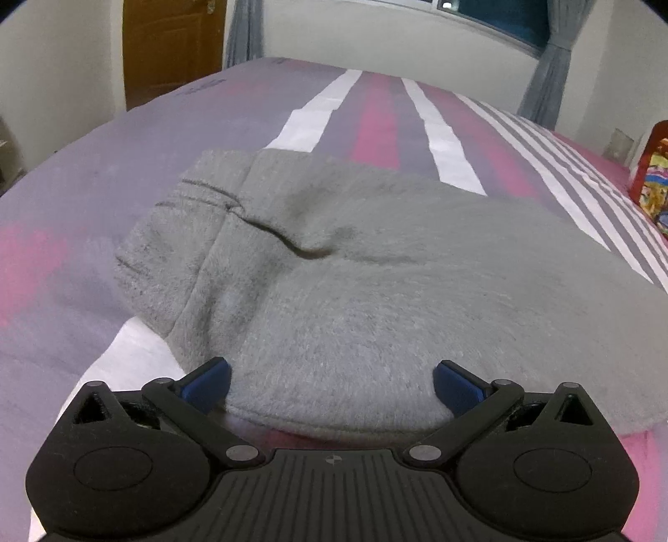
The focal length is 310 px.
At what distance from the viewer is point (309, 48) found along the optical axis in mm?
1385

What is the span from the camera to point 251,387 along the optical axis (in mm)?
126

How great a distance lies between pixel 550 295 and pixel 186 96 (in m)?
0.55

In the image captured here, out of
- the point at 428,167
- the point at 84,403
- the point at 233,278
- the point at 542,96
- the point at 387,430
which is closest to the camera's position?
the point at 84,403

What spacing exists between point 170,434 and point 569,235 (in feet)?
1.11

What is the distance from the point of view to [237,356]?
135 millimetres

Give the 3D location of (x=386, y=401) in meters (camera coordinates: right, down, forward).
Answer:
(0.022, 0.047, 0.127)

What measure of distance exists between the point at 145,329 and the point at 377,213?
0.522ft

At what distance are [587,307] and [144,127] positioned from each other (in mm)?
502

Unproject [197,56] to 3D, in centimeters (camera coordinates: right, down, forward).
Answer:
(-83.6, -143.7, 138.5)

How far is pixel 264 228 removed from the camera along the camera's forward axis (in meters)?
0.18

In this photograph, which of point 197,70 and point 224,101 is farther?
point 197,70

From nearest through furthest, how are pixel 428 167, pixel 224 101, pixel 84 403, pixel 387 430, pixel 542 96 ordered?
pixel 84 403 < pixel 387 430 < pixel 428 167 < pixel 224 101 < pixel 542 96

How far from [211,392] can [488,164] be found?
1.299 ft

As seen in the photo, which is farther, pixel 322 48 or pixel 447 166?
pixel 322 48

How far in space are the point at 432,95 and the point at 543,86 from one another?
1.33 metres

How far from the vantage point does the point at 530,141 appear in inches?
22.30

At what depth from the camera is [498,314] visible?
15.9 cm

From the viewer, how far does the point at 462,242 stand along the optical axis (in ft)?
0.65

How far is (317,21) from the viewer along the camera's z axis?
126.5 centimetres

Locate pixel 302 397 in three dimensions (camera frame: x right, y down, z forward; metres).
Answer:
(-0.013, 0.045, 0.126)

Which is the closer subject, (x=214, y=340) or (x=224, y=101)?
(x=214, y=340)

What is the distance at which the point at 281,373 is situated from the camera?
13.1 cm
